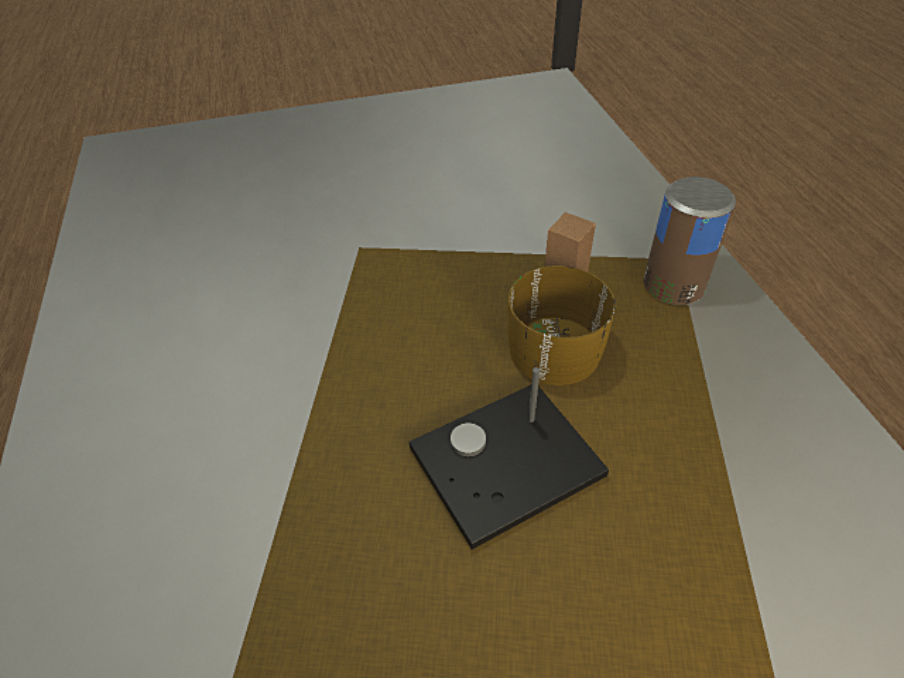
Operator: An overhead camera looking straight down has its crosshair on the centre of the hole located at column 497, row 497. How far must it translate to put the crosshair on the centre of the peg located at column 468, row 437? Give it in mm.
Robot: ~60 mm.
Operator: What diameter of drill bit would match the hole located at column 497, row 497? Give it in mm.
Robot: ~10 mm.
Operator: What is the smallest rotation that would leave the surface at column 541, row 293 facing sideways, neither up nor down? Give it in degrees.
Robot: ~2°.
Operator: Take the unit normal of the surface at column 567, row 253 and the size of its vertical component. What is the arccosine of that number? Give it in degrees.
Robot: ~90°.
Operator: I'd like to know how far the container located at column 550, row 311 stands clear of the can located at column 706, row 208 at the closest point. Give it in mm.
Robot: ~86 mm.
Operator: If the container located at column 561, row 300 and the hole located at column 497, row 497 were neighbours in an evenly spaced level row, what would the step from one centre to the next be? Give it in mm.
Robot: ~184 mm.
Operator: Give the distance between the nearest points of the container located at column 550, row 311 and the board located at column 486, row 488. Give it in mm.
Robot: ~9 mm.
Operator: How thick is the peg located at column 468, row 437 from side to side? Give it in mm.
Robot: ~31 mm.
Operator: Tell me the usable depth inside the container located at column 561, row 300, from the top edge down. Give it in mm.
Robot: ~67 mm.
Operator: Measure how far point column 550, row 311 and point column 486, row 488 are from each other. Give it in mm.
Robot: ~220 mm.
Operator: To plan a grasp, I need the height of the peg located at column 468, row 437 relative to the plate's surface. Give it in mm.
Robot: ~6 mm.
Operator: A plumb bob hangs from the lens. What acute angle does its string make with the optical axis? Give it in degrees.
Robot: ~43°.
